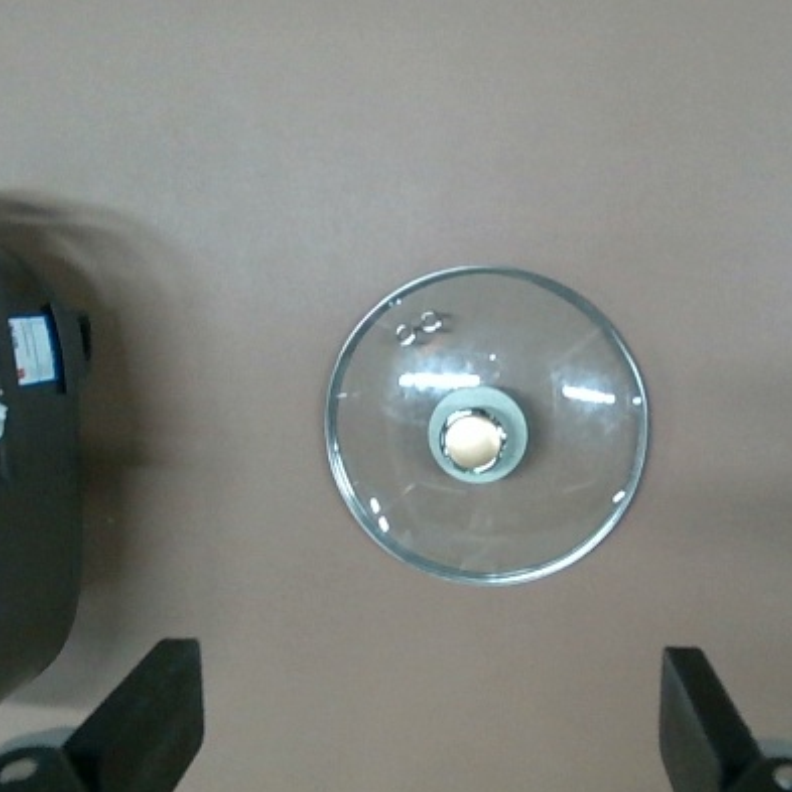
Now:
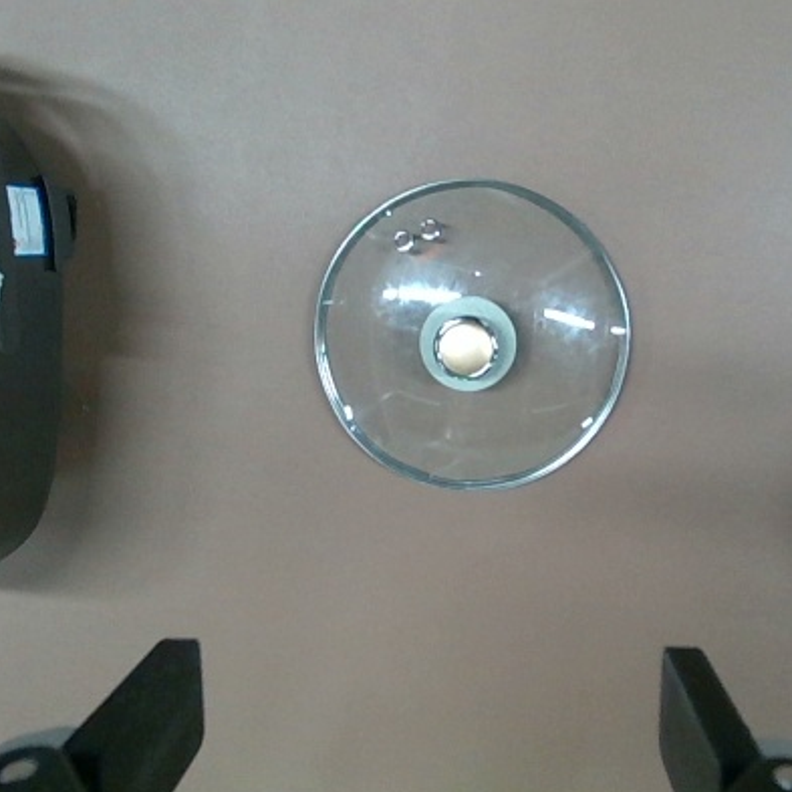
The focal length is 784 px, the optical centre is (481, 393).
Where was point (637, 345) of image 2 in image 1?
[657, 420]
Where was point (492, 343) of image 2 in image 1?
[500, 433]
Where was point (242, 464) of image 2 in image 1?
[264, 568]
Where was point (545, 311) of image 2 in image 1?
[559, 390]
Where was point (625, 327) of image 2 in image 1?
[643, 402]
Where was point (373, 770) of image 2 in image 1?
out of view
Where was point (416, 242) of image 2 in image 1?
[418, 335]
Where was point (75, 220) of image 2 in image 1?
[89, 340]
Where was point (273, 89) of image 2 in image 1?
[269, 196]
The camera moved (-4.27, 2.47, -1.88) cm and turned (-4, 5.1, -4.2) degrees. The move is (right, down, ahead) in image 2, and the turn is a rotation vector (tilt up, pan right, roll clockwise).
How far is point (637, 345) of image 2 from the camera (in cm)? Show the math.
Match in image 1: (657, 420)
Lens distortion: small
Corrected for the turn = (657, 420) rotated by (4, -5.1, 4.2) degrees = (585, 375)
Shift in x = 585 - 637 = -52 px
Pixels from centre = 585 - 481 = 104 px
Depth = (focal length × move right - pixels from centre × move ahead) / shift = (784 × (-4.27) - 104 × (-1.88)) / (-52) = (-3347.68 - (-195.52)) / (-52) = -3152.16 / (-52) = 60.6 cm
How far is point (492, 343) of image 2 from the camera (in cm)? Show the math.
Match in image 1: (500, 433)
Lens distortion: small
Corrected for the turn = (500, 433) rotated by (4, -5.1, 4.2) degrees = (429, 377)
Shift in x = 429 - 492 = -63 px
Pixels from centre = 429 - 481 = -52 px
Depth = (focal length × move right - pixels from centre × move ahead) / shift = (784 × (-4.27) - (-52) × (-1.88)) / (-63) = (-3347.68 - 97.76) / (-63) = -3445.44 / (-63) = 54.7 cm
